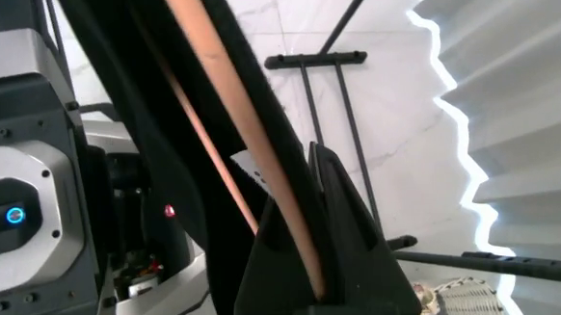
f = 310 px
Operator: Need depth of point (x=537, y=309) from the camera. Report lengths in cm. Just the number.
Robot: 105.8
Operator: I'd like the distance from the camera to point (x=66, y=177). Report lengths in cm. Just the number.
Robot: 30.9
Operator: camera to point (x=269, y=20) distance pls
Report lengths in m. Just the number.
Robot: 1.166
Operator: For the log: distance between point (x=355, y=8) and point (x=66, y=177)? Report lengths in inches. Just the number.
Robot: 33.3
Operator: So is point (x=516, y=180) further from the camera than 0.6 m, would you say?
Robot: yes
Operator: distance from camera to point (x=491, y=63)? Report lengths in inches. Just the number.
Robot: 43.9
